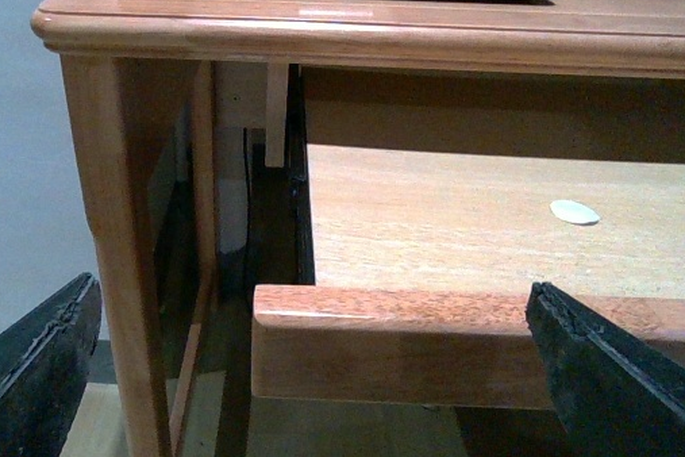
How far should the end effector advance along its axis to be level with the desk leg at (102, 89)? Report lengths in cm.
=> 24.5
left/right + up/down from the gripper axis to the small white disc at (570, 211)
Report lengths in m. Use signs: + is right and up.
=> [0.157, -0.089]
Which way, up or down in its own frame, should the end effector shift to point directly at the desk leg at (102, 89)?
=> down
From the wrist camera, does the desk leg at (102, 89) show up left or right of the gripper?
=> left
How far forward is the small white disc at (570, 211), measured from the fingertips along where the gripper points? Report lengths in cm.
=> 16.7
